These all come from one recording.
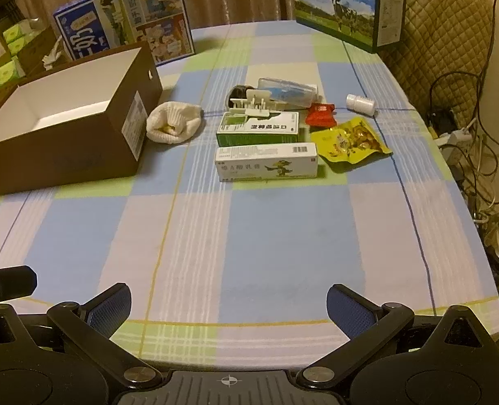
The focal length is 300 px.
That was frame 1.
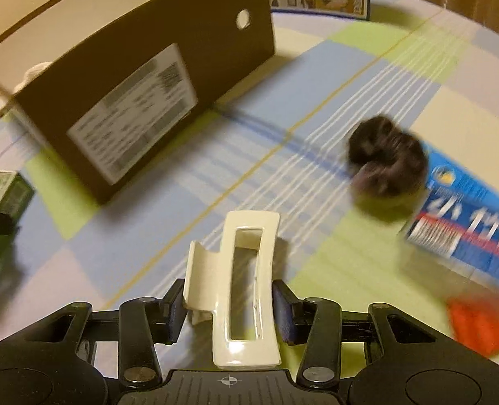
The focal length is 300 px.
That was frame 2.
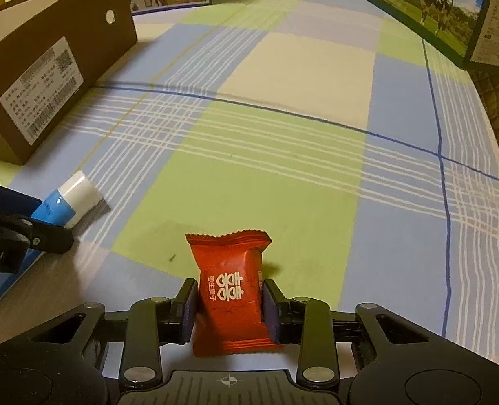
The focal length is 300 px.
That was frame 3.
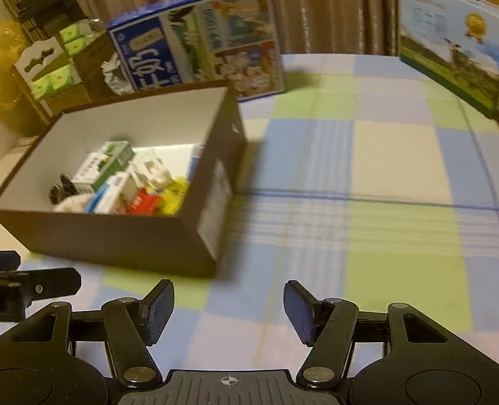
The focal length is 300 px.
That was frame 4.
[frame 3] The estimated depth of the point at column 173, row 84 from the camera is 11.8 inches.
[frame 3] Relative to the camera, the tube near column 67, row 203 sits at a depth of 7.1 inches.
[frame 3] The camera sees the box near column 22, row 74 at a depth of 8.0 inches.
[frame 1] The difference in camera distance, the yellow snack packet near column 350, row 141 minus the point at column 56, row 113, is -7.3 inches.
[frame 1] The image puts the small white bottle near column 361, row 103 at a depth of 18.0 inches.
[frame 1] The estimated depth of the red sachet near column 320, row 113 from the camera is 17.5 inches.
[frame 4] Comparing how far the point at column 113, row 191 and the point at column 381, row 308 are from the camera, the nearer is the point at column 381, row 308.
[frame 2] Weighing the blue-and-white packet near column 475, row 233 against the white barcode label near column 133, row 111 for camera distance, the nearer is the blue-and-white packet.
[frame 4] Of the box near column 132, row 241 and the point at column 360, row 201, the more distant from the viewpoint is the point at column 360, row 201.
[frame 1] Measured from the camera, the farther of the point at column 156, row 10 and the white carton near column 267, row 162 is the point at column 156, row 10.
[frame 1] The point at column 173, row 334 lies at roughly 10.9 inches from the camera.
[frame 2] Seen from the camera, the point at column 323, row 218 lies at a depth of 7.6 inches.
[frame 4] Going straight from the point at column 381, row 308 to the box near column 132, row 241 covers 10.6 inches.
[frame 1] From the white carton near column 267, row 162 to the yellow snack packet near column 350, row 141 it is 5.1 inches.
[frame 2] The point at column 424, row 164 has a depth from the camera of 6.5 inches.
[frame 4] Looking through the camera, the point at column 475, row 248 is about 11.6 inches away.
